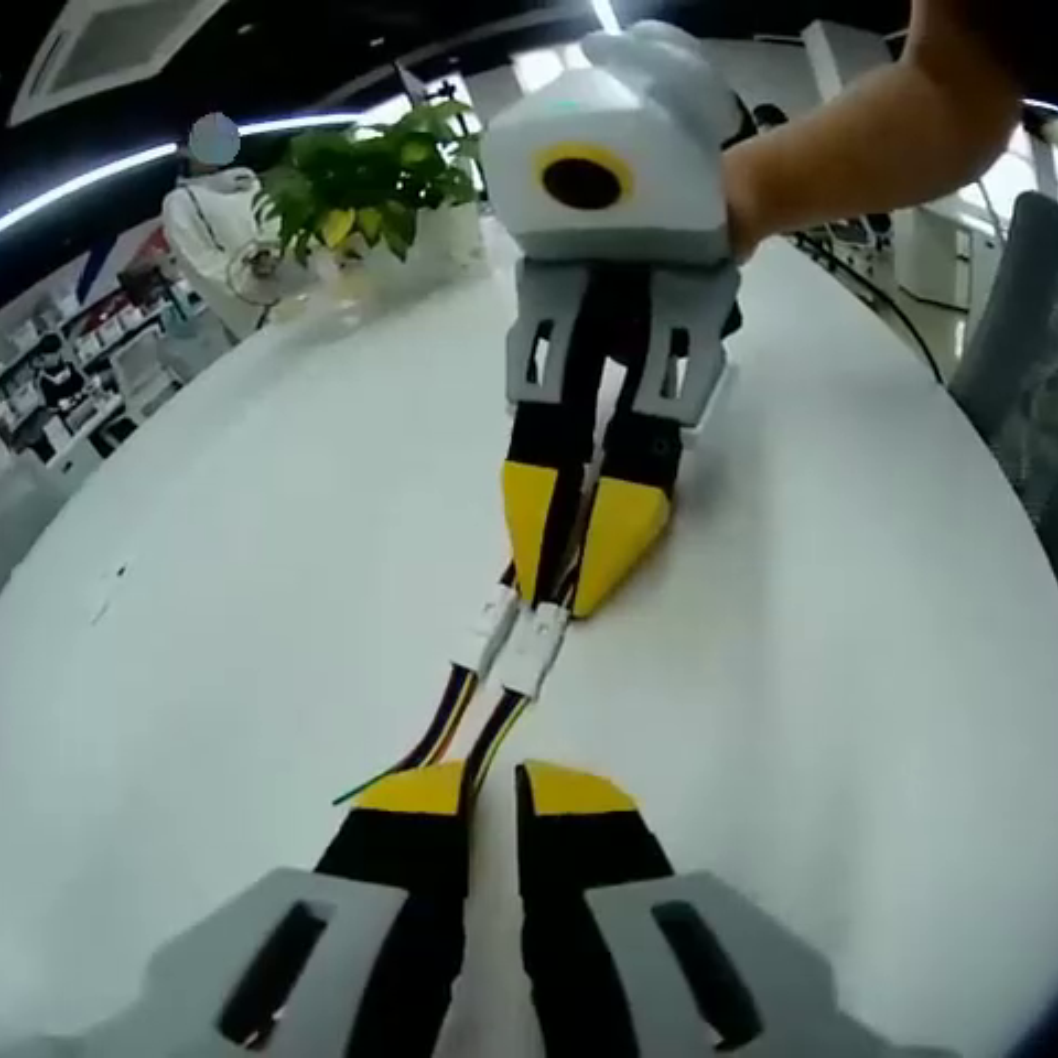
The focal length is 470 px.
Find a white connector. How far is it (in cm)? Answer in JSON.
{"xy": [536, 640], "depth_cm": 15.1}
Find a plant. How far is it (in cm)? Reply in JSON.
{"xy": [360, 181], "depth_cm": 44.4}
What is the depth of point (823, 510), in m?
0.155
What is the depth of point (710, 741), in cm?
11.3
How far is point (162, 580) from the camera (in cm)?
25.8
